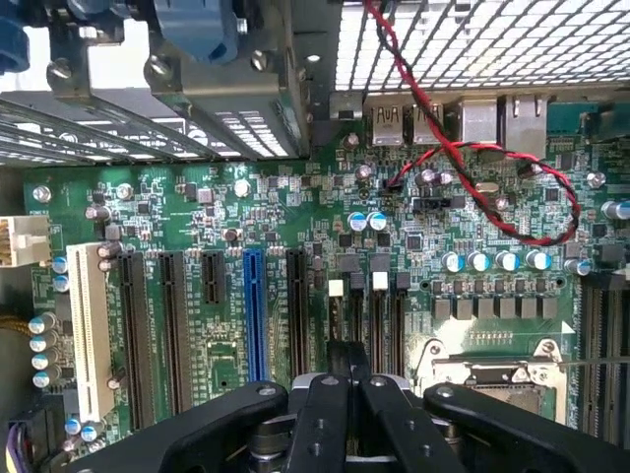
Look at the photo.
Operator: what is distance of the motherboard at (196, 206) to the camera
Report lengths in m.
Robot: roughly 0.191 m
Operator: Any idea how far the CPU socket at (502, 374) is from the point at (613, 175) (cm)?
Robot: roughly 11.1 cm
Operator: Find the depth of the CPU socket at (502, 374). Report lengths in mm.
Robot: roughly 194 mm
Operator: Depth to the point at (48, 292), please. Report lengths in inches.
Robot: roughly 7.7 in
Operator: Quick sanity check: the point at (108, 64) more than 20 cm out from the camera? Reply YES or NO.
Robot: NO
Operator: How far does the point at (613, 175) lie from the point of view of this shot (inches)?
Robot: roughly 7.3 in
